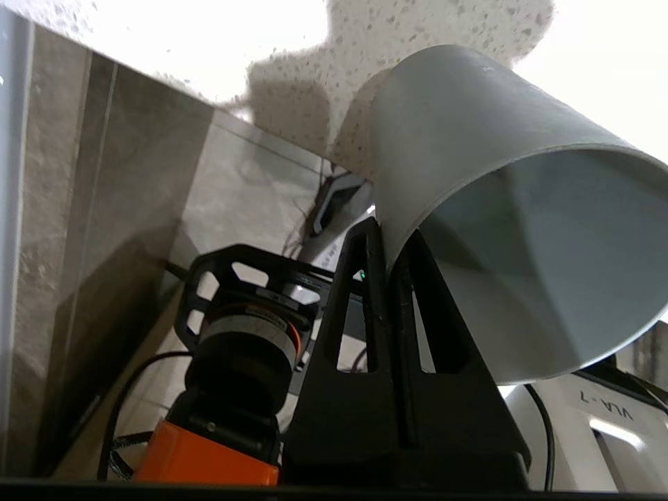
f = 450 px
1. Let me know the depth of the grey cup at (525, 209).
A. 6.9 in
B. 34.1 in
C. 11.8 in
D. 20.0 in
A.
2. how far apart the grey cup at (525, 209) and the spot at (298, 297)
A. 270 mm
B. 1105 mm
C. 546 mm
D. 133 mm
A.
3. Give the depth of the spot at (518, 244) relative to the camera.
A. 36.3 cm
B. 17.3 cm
B.
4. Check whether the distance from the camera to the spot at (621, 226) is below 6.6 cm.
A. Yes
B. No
B.
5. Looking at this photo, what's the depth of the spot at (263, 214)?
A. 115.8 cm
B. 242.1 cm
A.
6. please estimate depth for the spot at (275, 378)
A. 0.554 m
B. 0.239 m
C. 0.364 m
C.
